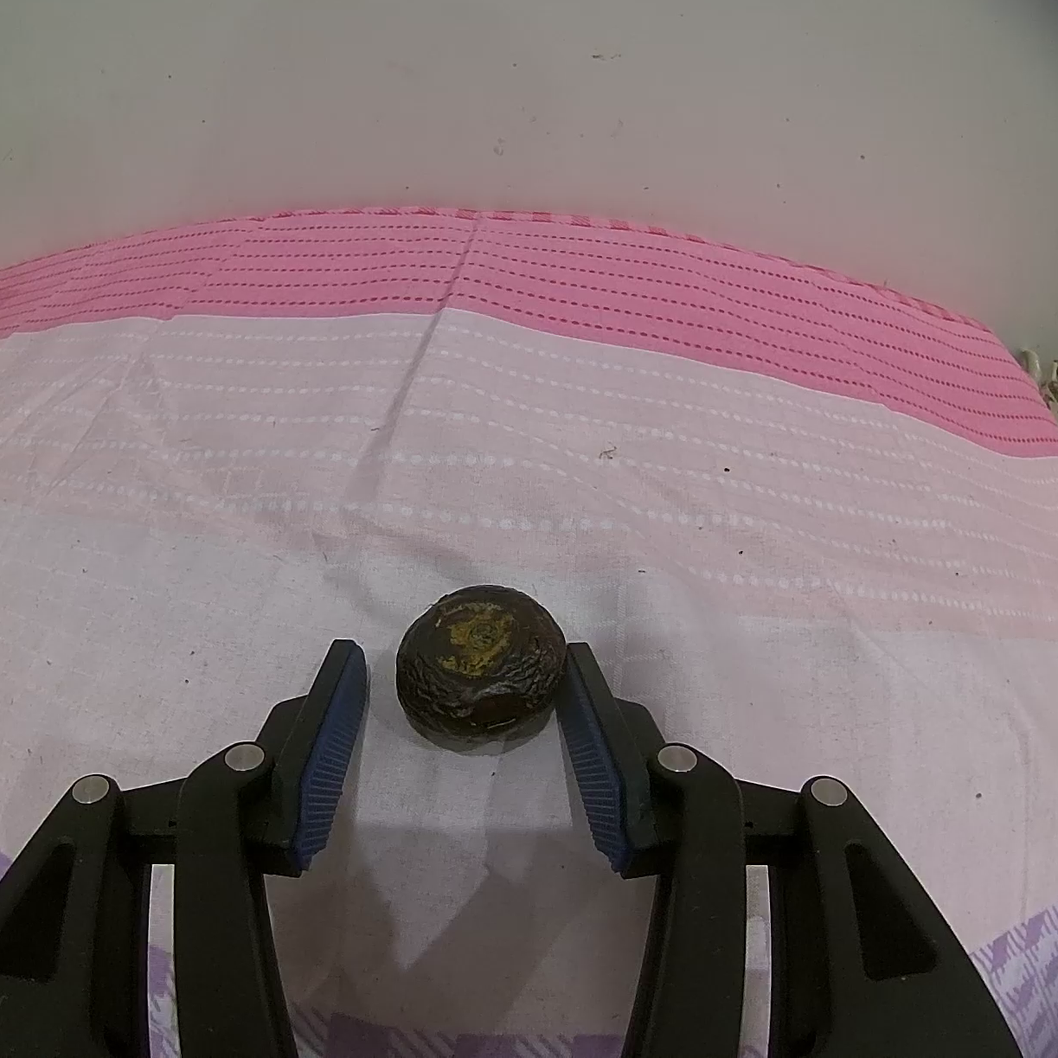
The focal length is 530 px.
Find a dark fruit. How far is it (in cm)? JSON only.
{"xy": [479, 680], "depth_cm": 10.2}
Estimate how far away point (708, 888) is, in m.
0.05
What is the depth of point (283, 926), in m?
0.09
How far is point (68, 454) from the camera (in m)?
0.18
